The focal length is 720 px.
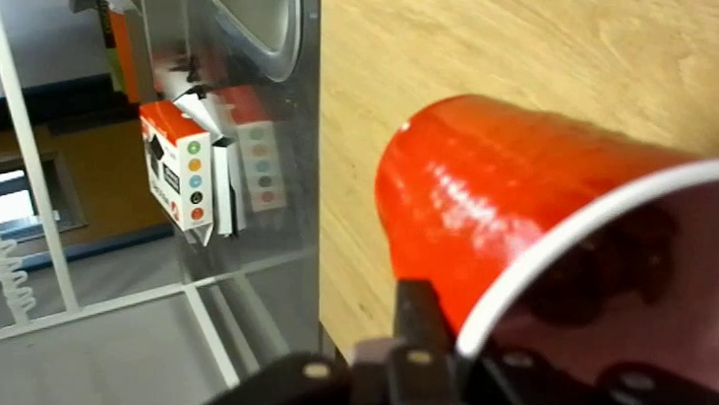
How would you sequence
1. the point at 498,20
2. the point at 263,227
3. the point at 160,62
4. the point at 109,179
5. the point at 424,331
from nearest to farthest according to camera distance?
1. the point at 424,331
2. the point at 498,20
3. the point at 263,227
4. the point at 160,62
5. the point at 109,179

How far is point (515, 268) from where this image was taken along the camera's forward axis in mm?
131

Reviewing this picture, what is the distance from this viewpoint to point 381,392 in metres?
0.124

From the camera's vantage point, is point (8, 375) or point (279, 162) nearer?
point (279, 162)

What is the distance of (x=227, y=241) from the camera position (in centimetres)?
126.3

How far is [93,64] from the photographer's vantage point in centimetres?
354.2

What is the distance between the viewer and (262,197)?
3.254ft

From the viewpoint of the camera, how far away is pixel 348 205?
2.306ft

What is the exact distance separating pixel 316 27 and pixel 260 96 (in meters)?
0.222

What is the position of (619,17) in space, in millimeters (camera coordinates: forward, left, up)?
(359, -120, 85)

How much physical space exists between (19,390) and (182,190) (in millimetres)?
697

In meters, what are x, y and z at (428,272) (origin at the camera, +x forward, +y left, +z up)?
(0.164, -0.015, -0.016)

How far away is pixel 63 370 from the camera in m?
1.515

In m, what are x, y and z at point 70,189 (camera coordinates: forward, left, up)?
(2.908, 1.202, 0.056)

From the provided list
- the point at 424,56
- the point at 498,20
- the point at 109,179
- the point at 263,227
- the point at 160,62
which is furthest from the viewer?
the point at 109,179

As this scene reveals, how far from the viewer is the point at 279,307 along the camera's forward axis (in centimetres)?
105.4

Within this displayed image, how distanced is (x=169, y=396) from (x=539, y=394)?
56.63 inches

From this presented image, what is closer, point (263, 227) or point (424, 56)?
point (424, 56)

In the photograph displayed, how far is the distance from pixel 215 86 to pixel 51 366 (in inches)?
33.42

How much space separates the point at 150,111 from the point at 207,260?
0.407m

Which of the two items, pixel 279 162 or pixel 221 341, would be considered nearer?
pixel 279 162

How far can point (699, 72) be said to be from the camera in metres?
0.328

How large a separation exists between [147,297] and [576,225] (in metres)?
1.588
